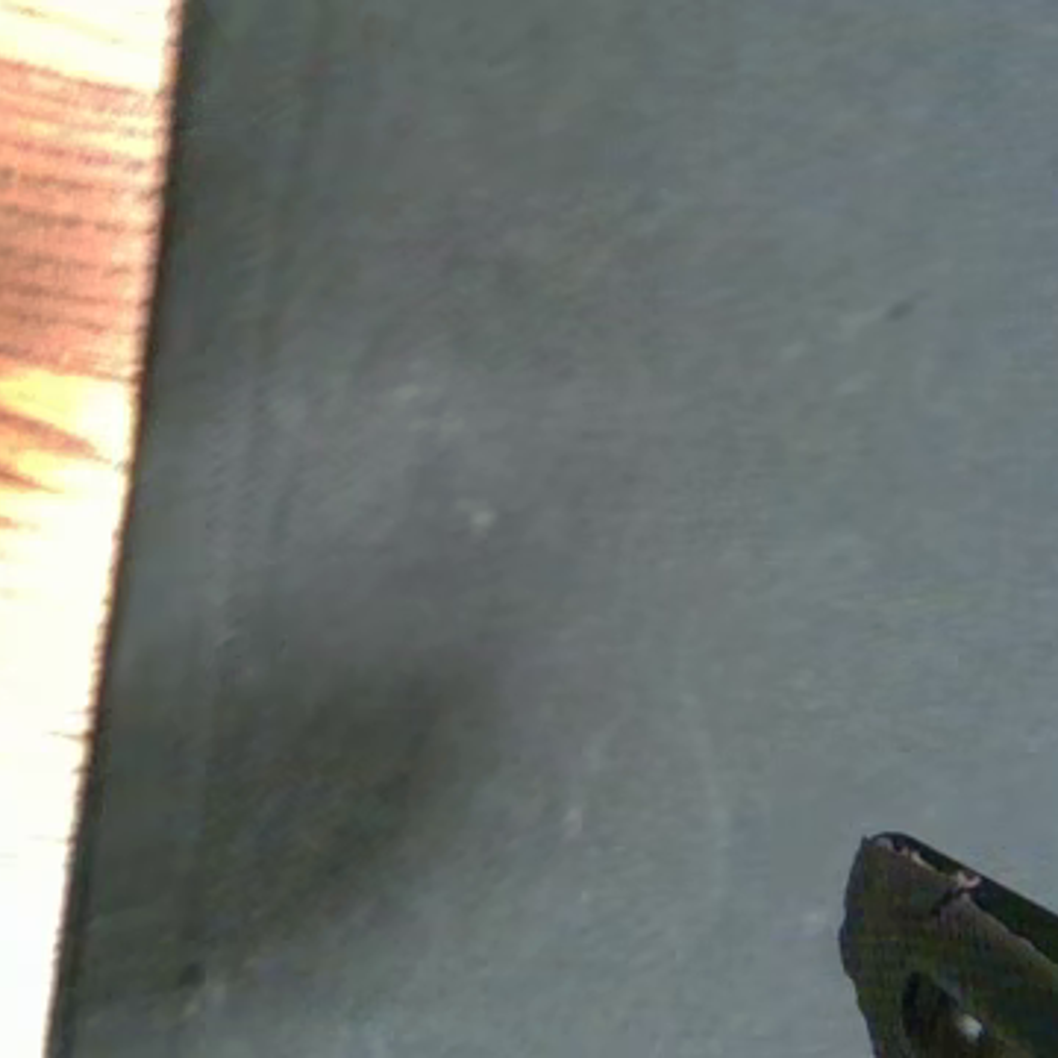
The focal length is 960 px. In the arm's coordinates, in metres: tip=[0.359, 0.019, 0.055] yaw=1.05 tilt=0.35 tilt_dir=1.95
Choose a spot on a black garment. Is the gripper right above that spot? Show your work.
Black garment: at (730, 527)
Where the gripper would land: (304, 667)
Error right in the picture ≈ 0.075 m
Error up in the picture ≈ 0.021 m
Picture right, in the arm's axes = (cos(yaw), sin(yaw)) = (cos(1.05), sin(1.05)) = (0.498, 0.867)
Picture up, in the arm's axes = (-sin(yaw), cos(yaw)) = (-0.867, 0.498)
Move = error right * picture right + error up * picture up = 0.075 * (0.498, 0.867) + 0.021 * (-0.867, 0.498) = (0.019, 0.075) m
New position = tip + move = (0.359, 0.019) + (0.019, 0.075) = (0.378, 0.094) m
Distance to move = sqrt(0.019^2 + 0.075^2) = 0.077 m
Lined up (within 0.02 m)? 0.077 >= 0.02, so no
